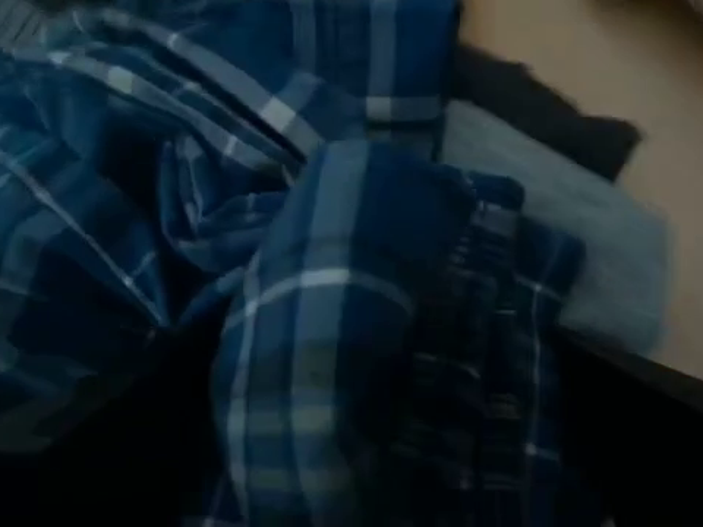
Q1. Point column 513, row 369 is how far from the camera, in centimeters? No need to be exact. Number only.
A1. 10

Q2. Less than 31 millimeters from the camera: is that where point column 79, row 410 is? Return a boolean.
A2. false

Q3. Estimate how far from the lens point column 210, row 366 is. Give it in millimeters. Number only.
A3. 102

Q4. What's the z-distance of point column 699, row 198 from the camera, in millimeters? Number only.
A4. 147

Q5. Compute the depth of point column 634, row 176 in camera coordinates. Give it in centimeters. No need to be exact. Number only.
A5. 16

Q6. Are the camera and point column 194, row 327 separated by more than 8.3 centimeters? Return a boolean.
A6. true

